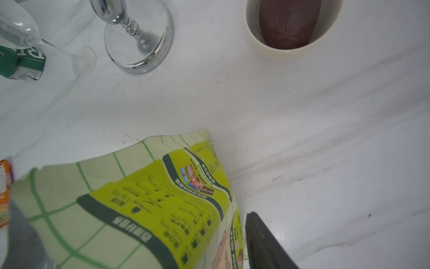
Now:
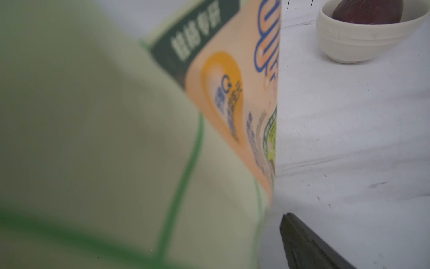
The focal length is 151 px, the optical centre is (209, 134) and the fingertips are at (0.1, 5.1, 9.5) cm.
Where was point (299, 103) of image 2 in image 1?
[236, 115]
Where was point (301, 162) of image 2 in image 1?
[236, 170]
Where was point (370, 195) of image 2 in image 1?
[271, 185]
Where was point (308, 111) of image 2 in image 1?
[242, 123]
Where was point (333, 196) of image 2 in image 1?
[252, 189]
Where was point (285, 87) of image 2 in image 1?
[225, 96]
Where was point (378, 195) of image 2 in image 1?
[275, 184]
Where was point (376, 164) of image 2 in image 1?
[279, 163]
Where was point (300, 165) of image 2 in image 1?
[236, 172]
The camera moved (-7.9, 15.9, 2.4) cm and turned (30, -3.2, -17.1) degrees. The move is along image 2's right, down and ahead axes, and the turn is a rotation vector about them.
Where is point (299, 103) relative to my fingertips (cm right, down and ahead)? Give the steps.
Match in image 1: (236, 115)
Lens distortion: small
Corrected for the turn = (236, 115) rotated by (-30, 3.2, 17.1) degrees = (240, 208)
Disparity in y = 208 - 103 = 105 px
Pixels from centre = 208 - 134 = 74 px
Depth = (focal length · move down - pixels from centre · move ahead) / disparity = (151 · 15.9 - 74 · 2.4) / 105 = (2400.9 - 177.6) / 105 = 2223.3 / 105 = 21.2 cm
Right of the camera ≈ 12.8 cm
Down from the camera ≈ -4.1 cm
Offset = (right, down, depth) - fingertips = (12.8, -4.1, 21.2) - (0.1, 5.1, 9.5) = (12.7, -9.2, 11.7) cm
Would closing now pinch that exact spot? no
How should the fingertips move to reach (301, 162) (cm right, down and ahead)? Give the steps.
Match in image 1: (236, 170)
Lens distortion: small
Corrected for the turn = (236, 170) rotated by (-30, 3.2, 17.1) degrees = (225, 289)
Disparity in y = 289 - 162 = 127 px
Pixels from centre = 289 - 134 = 155 px
Depth = (focal length · move down - pixels from centre · move ahead) / disparity = (151 · 15.9 - 155 · 2.4) / 127 = (2400.9 - 372) / 127 = 2028.9 / 127 = 16.0 cm
Right of the camera ≈ 9.8 cm
Down from the camera ≈ 2.7 cm
Offset = (right, down, depth) - fingertips = (9.8, 2.7, 16.0) - (0.1, 5.1, 9.5) = (9.7, -2.4, 6.5) cm
Would closing now pinch that exact spot? no
